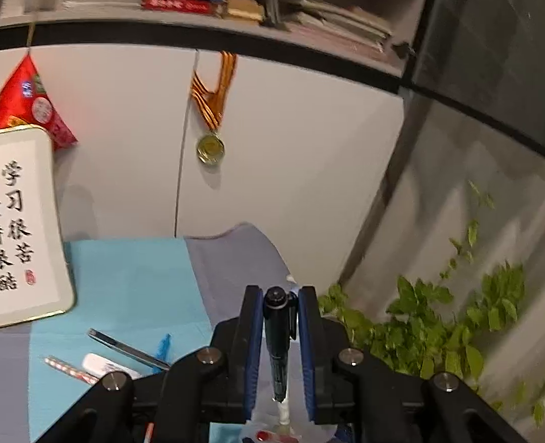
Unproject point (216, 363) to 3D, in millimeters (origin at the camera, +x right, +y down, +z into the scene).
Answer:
(-15, 37, 74)

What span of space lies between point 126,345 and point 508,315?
27.59 inches

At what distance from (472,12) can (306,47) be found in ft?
1.445

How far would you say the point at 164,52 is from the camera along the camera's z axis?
1.613ft

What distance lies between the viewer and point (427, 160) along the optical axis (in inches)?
30.47

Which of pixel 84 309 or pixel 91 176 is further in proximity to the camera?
pixel 91 176

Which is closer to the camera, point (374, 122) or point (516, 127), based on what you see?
point (516, 127)

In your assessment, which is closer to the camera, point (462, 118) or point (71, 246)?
point (71, 246)

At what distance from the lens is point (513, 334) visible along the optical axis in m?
0.492

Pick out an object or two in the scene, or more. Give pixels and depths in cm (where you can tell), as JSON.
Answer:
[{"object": "black pen", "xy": [277, 342], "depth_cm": 12.0}, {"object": "striped pencil", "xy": [67, 366], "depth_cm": 27.2}, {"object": "frosted plastic cup", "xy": [293, 441]}, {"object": "dark pen", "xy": [126, 348], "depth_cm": 32.0}, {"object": "white tube", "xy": [105, 366]}]

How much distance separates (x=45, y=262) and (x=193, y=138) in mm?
391

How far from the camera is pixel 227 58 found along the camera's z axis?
0.531 meters

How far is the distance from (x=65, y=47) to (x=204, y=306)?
52.8cm

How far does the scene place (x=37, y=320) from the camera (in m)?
0.307

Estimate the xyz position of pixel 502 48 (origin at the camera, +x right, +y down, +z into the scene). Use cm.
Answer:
(50.3, -38.2, 46.3)

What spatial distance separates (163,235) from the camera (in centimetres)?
71.7

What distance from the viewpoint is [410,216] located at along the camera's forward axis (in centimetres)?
85.4

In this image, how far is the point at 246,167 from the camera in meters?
0.686
